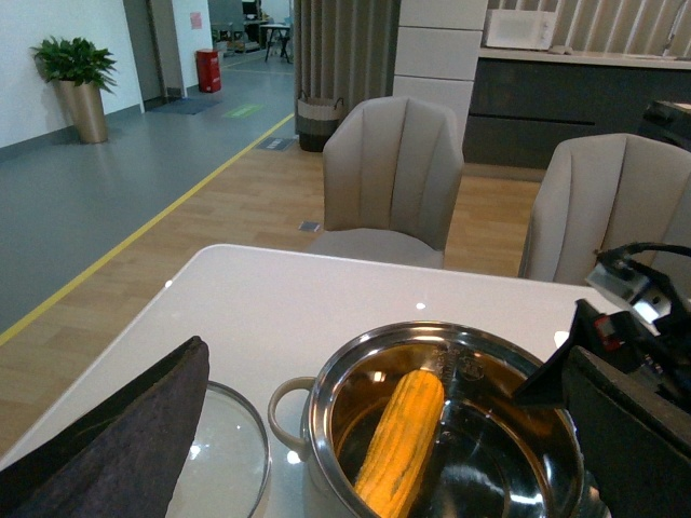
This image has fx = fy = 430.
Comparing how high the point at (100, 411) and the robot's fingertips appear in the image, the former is lower.
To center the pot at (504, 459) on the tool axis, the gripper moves 14.8 cm right and 30.5 cm down.
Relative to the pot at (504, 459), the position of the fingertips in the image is higher.
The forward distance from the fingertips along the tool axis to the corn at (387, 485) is 13.0 cm.
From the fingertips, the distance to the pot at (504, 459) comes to 38.9 cm.
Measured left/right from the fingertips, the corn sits 2.5 cm right.
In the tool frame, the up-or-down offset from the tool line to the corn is 25.2 cm down.
